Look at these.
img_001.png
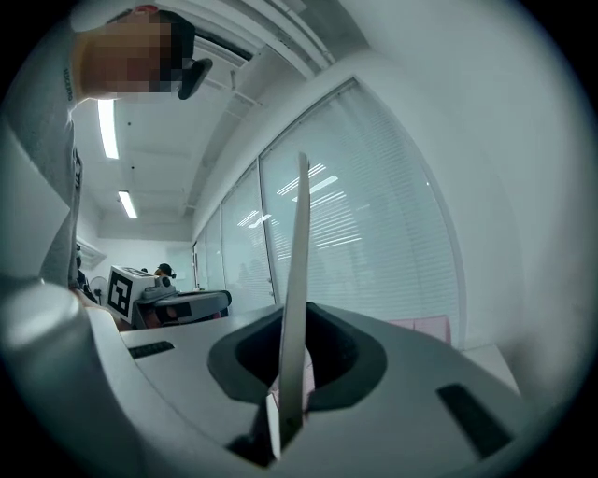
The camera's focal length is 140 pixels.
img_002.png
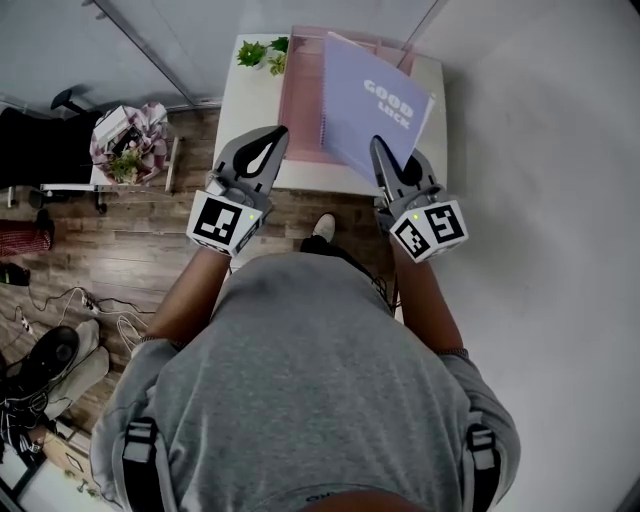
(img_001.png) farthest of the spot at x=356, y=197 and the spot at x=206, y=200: spot at x=206, y=200
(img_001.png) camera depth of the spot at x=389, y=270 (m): 0.55
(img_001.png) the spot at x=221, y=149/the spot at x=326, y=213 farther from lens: spot at x=221, y=149
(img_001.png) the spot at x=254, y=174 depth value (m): 1.28
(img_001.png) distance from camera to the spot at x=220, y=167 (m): 2.08
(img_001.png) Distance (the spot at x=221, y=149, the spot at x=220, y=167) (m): 0.38
